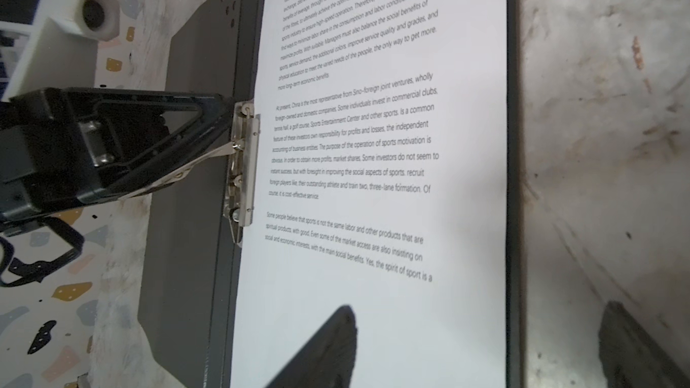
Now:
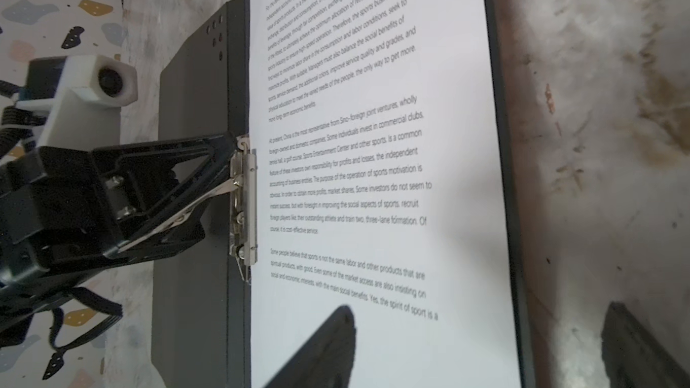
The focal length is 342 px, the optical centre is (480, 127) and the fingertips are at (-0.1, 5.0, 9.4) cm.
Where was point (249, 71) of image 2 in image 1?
[260, 39]
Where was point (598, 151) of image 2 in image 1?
out of view
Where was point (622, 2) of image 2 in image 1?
out of view
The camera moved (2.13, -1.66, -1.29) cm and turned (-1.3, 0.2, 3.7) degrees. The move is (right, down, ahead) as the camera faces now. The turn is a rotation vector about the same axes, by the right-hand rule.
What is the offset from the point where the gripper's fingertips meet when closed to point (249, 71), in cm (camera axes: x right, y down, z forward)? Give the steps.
Same point in image 1: (260, 39)
Lens distortion: small, but non-square pixels can throw off triangulation
Estimated depth ≈ 24.9 cm
Right of the camera ≈ -16.8 cm
Down from the camera ≈ -3.8 cm
From the fingertips = (right, down, depth) - fingertips = (-16.8, -3.8, 24.9) - (-0.1, 5.0, 9.4) = (-16.7, -8.8, 15.5) cm
If I closed now, would that point be between the fingertips? no
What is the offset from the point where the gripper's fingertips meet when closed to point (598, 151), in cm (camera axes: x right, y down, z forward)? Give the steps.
Same point in image 1: out of view, so can't triangulate
Estimated depth ≈ 10.2 cm
Right of the camera = (x - centre x) · depth / focal length = (598 - 480) · 10.2 / 342 = 3.5 cm
Down from the camera = (y - centre y) · depth / focal length = (151 - 127) · 10.2 / 342 = 0.7 cm
From the fingertips = (right, down, depth) - fingertips = (3.5, 0.7, 10.2) - (-0.1, 5.0, 9.4) = (3.6, -4.3, 0.8) cm
If I closed now, would that point be between the fingertips? no
